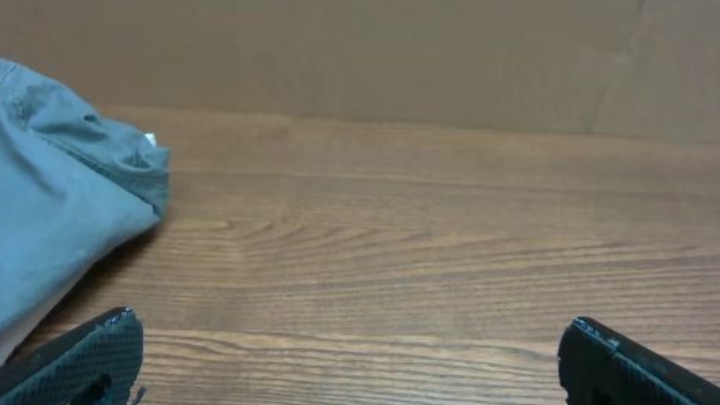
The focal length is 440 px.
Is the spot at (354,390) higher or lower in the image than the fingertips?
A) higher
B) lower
B
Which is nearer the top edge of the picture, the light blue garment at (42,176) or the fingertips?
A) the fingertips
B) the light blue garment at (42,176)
B
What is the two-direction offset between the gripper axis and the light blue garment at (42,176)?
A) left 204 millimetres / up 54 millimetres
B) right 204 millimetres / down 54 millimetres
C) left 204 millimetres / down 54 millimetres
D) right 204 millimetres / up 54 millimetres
C
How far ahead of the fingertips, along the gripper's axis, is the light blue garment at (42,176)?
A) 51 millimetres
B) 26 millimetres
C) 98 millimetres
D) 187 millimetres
D
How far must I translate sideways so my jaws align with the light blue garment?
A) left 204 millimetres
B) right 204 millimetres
A
